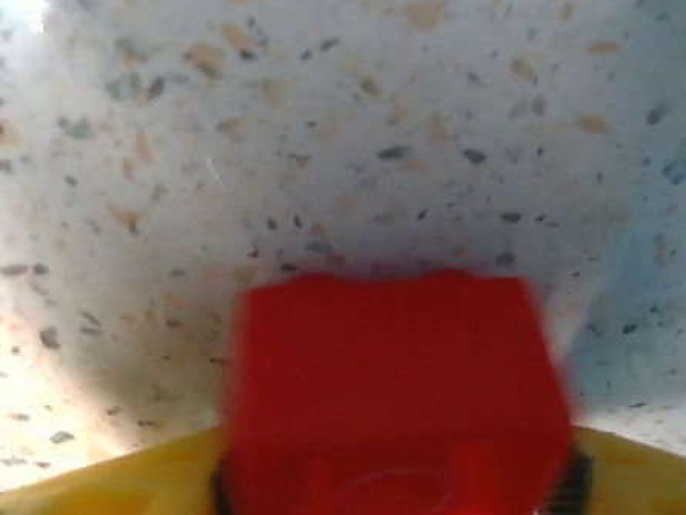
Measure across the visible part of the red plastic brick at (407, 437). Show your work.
Real span ≈ 3.4 cm
Endpoints: (233, 437), (569, 437)
Apparent span = 569 − 233 = 336 px
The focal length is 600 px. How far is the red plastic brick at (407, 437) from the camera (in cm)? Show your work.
Depth = focal length × real span ÷ apparent span = 600 × 3.4 ÷ 336 = 6.1 cm
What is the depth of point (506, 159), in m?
0.062
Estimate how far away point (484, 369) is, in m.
0.063
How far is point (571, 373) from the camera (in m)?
0.090
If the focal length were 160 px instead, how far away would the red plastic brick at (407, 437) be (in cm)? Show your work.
Depth = focal length × real span ÷ apparent span = 160 × 3.4 ÷ 336 = 1.6 cm
